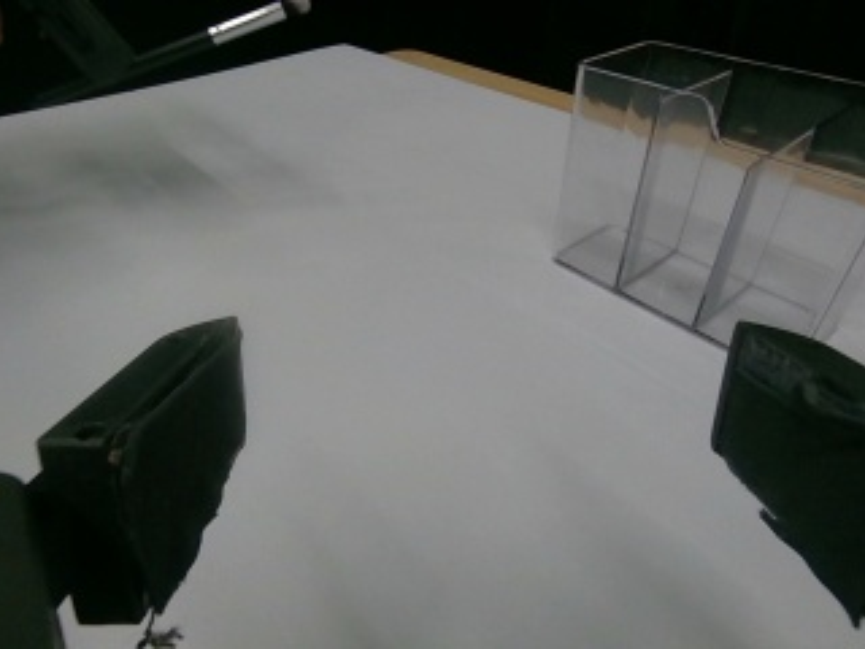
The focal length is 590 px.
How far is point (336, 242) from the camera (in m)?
0.34
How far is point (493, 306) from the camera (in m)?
0.29
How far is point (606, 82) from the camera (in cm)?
24.7
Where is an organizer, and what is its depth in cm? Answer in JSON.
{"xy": [742, 163], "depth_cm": 21.9}
